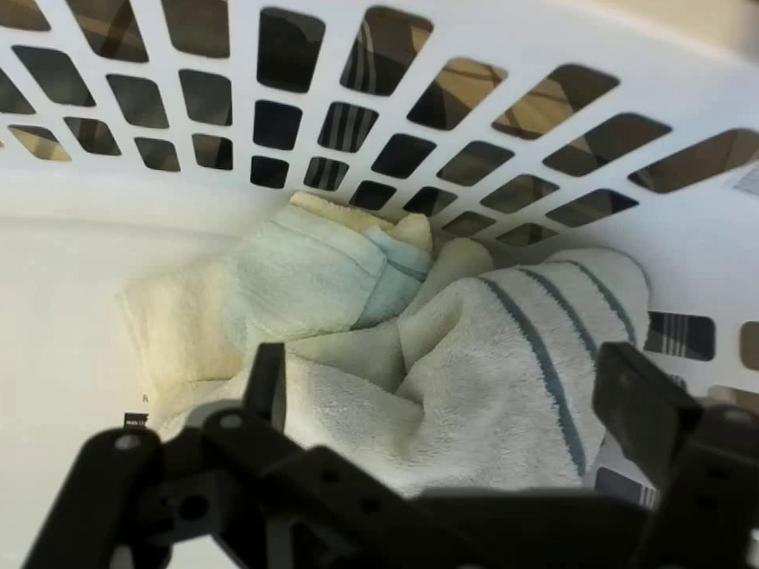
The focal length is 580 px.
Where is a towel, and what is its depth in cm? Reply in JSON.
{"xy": [322, 275], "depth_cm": 34.4}
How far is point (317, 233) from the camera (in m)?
0.35
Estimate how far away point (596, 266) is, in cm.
30.4
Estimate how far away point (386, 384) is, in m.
0.34
